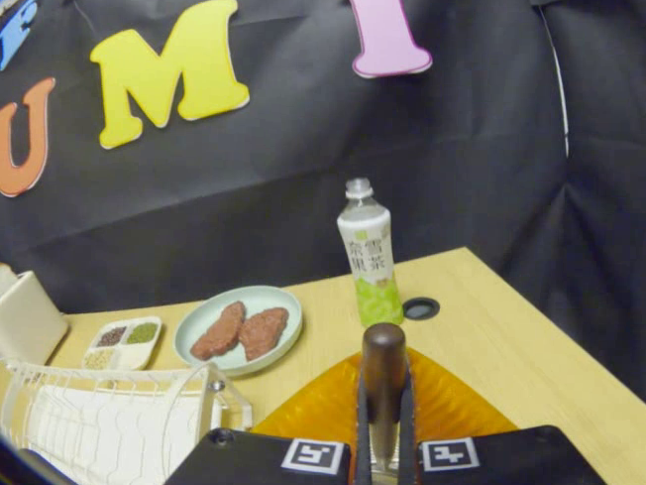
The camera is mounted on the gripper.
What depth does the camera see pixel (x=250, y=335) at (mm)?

419

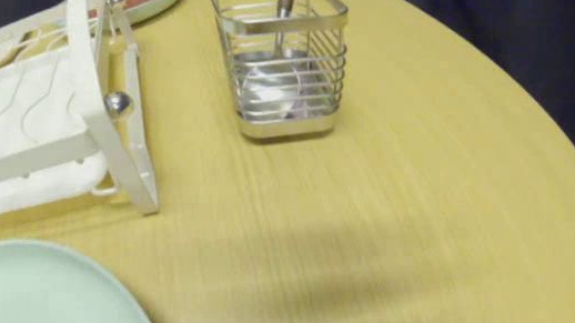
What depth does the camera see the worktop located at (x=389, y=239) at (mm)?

209

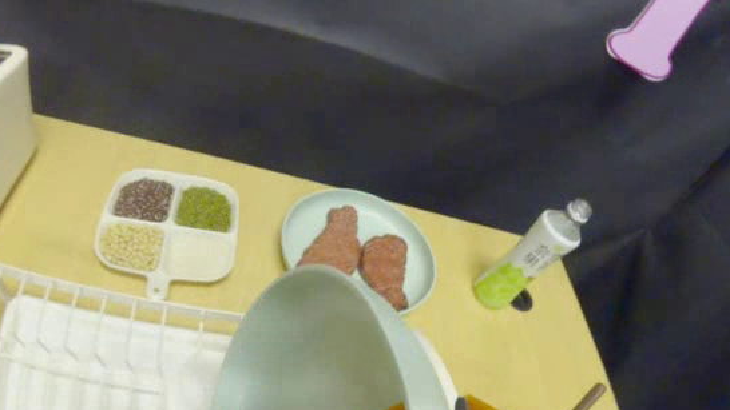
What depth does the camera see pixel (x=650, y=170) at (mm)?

788

